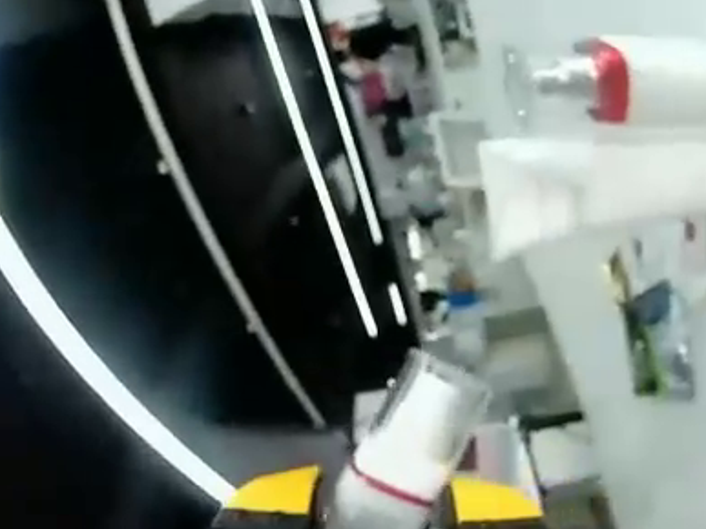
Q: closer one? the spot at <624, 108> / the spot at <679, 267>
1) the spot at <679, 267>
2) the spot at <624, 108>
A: 2
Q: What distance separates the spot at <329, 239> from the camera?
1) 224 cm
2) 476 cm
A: 2
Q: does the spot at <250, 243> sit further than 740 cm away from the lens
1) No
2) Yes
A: 1
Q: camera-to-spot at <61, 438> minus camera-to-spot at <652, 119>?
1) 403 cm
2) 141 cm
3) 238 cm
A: 2
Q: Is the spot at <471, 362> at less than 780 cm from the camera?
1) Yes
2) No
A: 1
